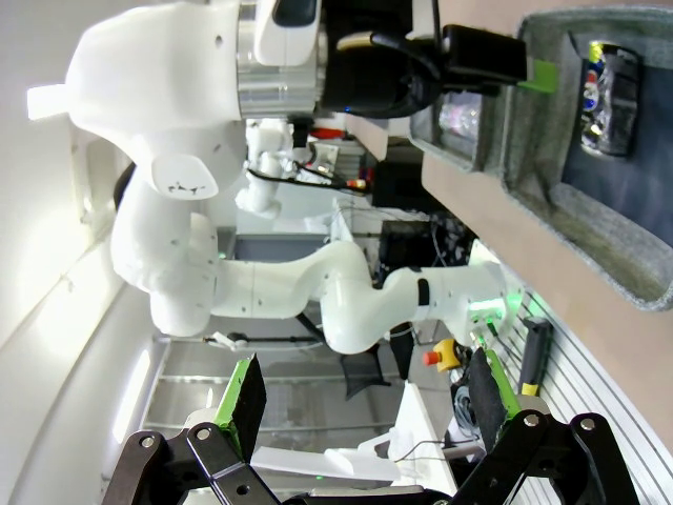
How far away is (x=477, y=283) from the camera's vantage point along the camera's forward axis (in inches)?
30.84

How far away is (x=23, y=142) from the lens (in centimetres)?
152.7

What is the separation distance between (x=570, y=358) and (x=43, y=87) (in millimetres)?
2627

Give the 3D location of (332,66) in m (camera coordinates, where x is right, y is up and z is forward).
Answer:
(-0.002, 0.119, 0.218)

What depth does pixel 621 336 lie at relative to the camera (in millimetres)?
313

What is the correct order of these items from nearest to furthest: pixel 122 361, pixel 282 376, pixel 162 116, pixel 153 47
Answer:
pixel 153 47 → pixel 162 116 → pixel 122 361 → pixel 282 376

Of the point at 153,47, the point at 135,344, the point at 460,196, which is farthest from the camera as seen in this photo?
the point at 135,344

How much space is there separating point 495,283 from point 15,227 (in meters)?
2.162

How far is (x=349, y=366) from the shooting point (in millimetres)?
2739

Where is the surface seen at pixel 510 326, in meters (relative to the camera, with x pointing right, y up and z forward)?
(0.365, -0.137, 0.748)

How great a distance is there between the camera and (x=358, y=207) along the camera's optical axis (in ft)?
9.872

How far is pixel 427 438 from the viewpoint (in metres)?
0.922

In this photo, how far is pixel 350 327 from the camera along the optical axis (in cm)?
68.8

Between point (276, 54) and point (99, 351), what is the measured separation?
112.76 inches

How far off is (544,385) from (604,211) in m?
0.429

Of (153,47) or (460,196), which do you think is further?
(460,196)

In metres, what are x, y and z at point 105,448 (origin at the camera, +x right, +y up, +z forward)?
(-1.660, -1.349, 2.194)

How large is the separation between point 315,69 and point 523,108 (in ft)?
0.985

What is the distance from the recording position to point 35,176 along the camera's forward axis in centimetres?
167.6

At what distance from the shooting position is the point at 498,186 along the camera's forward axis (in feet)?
1.862

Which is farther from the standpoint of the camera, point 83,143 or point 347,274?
point 83,143

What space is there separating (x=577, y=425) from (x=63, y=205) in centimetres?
265.9

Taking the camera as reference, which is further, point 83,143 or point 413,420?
point 83,143
